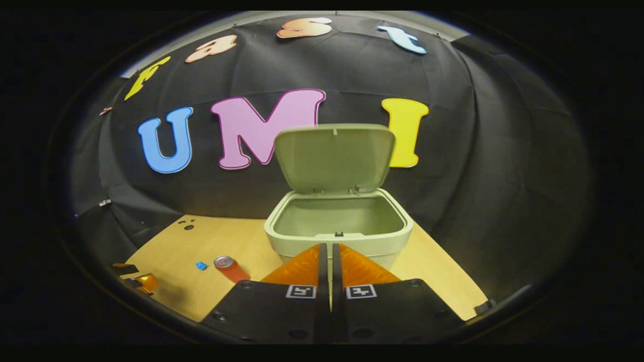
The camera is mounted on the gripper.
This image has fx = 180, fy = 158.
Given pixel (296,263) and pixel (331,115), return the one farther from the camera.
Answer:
Pixel (331,115)
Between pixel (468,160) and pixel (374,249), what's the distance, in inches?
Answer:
Approx. 28.8 inches
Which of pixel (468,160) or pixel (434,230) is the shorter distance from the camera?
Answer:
Pixel (468,160)
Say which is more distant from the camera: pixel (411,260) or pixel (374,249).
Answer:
Pixel (411,260)
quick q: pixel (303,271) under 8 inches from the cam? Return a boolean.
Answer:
True
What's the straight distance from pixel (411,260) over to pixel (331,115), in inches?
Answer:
Approx. 21.5 inches
